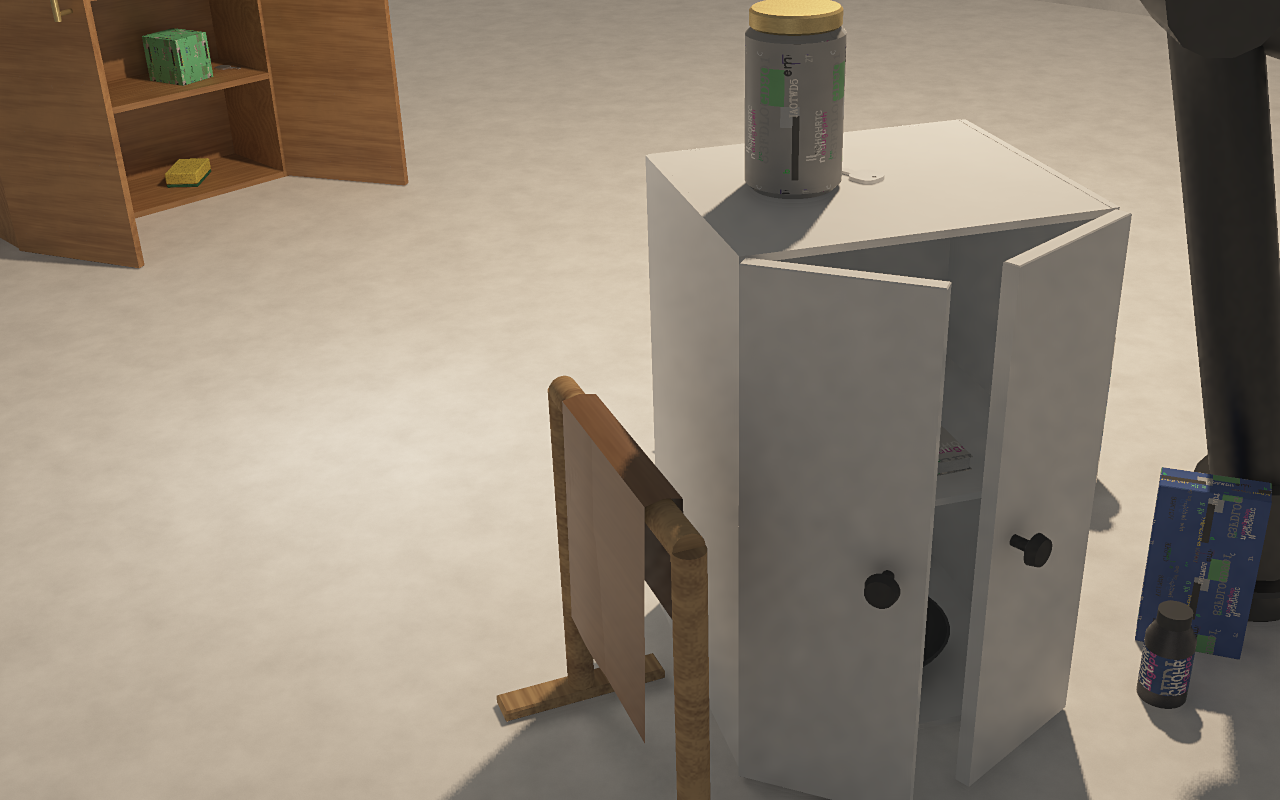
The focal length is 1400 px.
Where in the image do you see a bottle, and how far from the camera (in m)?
(1167, 657), 1.267 m

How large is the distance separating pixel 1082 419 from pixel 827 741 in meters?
0.338

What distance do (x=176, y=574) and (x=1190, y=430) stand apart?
1230 millimetres

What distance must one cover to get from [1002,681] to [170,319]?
4.853 ft

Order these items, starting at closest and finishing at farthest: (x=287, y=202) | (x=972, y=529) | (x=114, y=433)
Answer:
(x=972, y=529)
(x=114, y=433)
(x=287, y=202)

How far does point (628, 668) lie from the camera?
1.097m

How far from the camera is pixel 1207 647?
1.357 meters

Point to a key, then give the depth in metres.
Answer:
(864,176), 1.163 metres

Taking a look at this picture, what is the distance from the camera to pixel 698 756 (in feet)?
3.397

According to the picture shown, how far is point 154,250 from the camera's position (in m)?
2.450

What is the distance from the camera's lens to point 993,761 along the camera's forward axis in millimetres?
1223

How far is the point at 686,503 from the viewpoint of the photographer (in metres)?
1.285

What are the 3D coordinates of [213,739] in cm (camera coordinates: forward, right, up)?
(129.6, -39.5, -31.4)

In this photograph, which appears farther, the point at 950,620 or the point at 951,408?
the point at 950,620

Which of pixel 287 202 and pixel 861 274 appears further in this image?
pixel 287 202

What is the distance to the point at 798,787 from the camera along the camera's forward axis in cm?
120.6

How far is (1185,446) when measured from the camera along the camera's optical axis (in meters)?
1.722

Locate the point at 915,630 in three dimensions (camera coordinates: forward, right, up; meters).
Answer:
(1.087, 0.214, -0.179)

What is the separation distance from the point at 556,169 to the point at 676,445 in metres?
1.590
